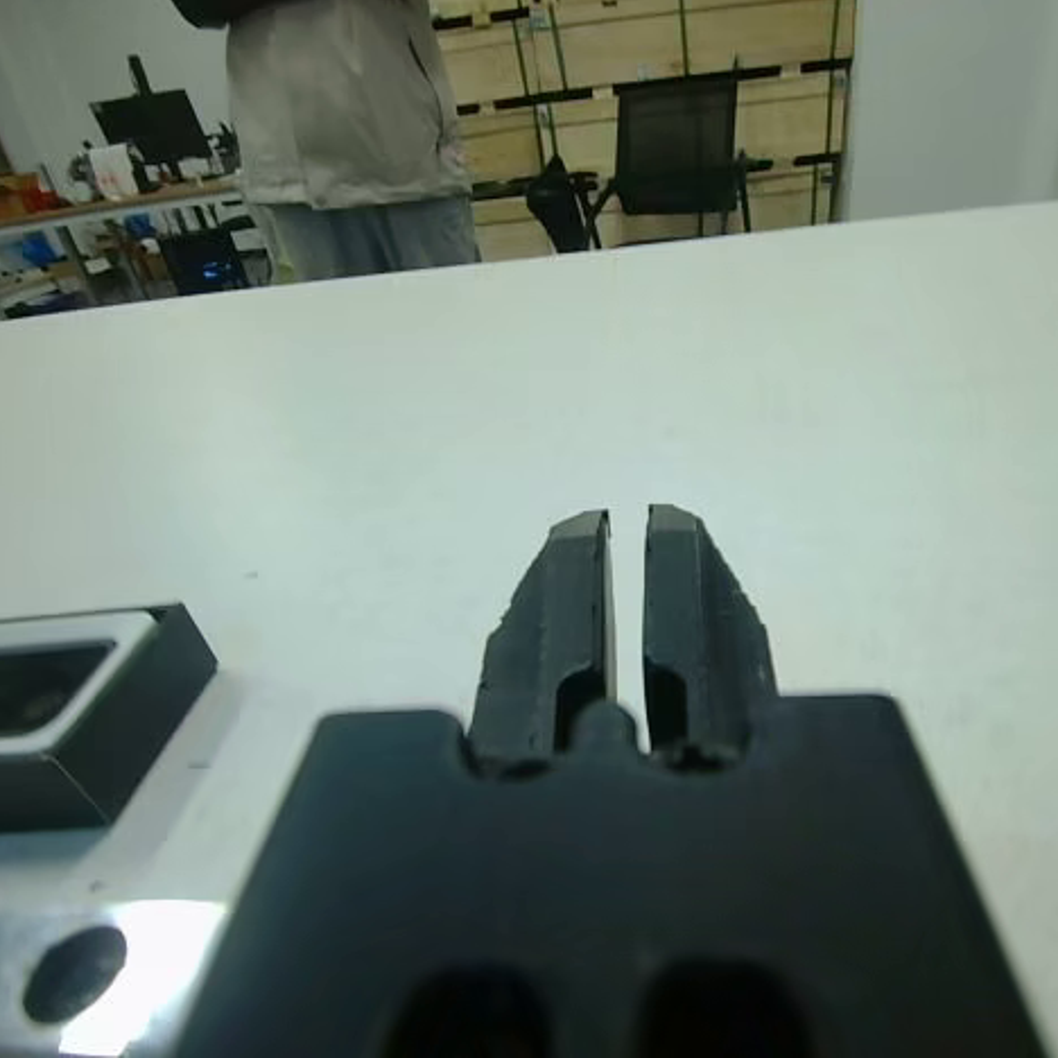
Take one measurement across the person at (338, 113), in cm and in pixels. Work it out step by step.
Actual span ~ 38.6 cm
Edge pixels: (237, 134), (450, 92)
Span in the image = sqrt((450 - 237)**2 + (134 - 92)**2) = 217 px
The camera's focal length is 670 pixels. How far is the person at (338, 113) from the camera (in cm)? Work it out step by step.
Depth = focal length * actual span / span in the image = 670 * 38.6 / 217 = 119.2 cm
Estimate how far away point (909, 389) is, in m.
0.280
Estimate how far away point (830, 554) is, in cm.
18.8
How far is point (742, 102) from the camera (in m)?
2.337
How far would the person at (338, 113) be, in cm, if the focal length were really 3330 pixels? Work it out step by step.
Depth = focal length * actual span / span in the image = 3330 * 38.6 / 217 = 592.3 cm
